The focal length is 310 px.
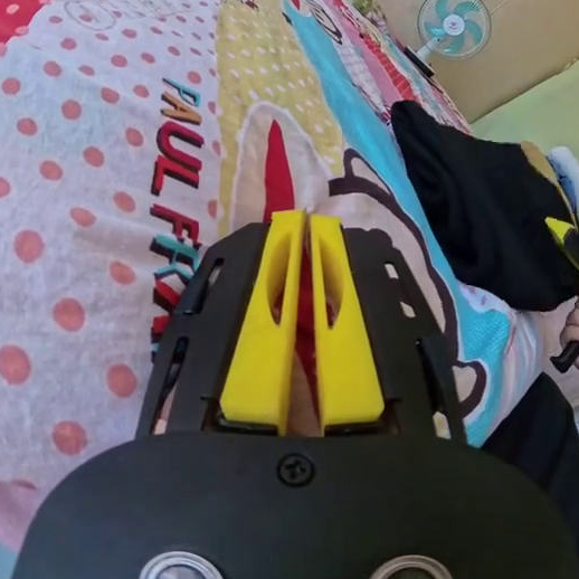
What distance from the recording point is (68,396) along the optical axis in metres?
0.07

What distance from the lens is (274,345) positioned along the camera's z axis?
0.08 m

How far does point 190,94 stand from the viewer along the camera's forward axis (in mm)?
153

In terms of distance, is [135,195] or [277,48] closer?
[135,195]

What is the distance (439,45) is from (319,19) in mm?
1123

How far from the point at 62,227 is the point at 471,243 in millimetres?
327

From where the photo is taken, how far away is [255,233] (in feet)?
0.36

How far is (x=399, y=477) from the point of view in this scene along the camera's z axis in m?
0.05

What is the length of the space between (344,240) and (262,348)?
0.165 feet

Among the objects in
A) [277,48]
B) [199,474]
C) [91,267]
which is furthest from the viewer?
[277,48]

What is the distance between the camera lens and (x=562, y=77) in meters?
1.25

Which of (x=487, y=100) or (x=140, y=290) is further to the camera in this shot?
(x=487, y=100)

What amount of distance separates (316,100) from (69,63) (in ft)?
0.69

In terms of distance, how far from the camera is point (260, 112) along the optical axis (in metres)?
0.19

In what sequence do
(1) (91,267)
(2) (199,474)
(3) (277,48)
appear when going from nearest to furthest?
(2) (199,474) → (1) (91,267) → (3) (277,48)

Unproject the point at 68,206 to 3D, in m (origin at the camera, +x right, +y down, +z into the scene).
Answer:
(-0.077, -0.025, 0.092)

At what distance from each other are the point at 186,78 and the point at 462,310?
0.27 metres

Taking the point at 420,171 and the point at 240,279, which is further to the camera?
the point at 420,171

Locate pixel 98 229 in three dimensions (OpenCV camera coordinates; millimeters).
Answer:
(-66, -18, 97)

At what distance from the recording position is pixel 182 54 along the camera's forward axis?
0.16 meters

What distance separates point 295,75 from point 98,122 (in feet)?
0.69

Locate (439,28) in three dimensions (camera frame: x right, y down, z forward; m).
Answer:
(0.702, -1.188, 1.021)

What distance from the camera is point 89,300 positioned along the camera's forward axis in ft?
0.29
